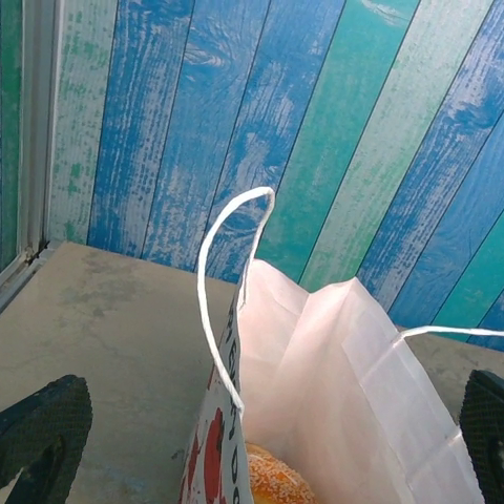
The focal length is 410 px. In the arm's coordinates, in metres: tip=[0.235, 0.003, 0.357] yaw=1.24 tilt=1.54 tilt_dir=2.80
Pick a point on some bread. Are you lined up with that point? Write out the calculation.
Bread: pixel (276, 483)
Where the gripper would land if lowered straight down: below the picture
Error right in the picture ≈ 0.074 m
Error up in the picture ≈ 0.127 m
Picture right, in the arm's axes = (cos(yaw), sin(yaw)) = (cos(1.24), sin(1.24)) = (0.325, 0.946)
Picture up, in the arm's axes = (-sin(yaw), cos(yaw)) = (-0.946, 0.325)
Move = error right * picture right + error up * picture up = 0.074 * (0.325, 0.946) + 0.127 * (-0.946, 0.325) = (-0.096, 0.111) m
Target = tip + move = (0.235, 0.003) + (-0.096, 0.111) = (0.139, 0.114) m
Distance to move = sqrt((-0.096)^2 + 0.111^2) = 0.147 m
Lined up (within 0.02 m)? 0.147 >= 0.02, so no
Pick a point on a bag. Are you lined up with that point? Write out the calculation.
Bag: pixel (341, 403)
Where the gripper would land if lowered straight down: below the picture
Error right in the picture ≈ 0.109 m
Error up in the picture ≈ 0.161 m
Picture right, in the arm's axes = (cos(yaw), sin(yaw)) = (cos(1.24), sin(1.24)) = (0.325, 0.946)
Picture up, in the arm's axes = (-sin(yaw), cos(yaw)) = (-0.946, 0.325)
Move = error right * picture right + error up * picture up = 0.109 * (0.325, 0.946) + 0.161 * (-0.946, 0.325) = (-0.117, 0.155) m
Target = tip + move = (0.235, 0.003) + (-0.117, 0.155) = (0.118, 0.158) m
Distance to move = sqrt((-0.117)^2 + 0.155^2) = 0.194 m
Lined up (within 0.02 m)? 0.194 >= 0.02, so no
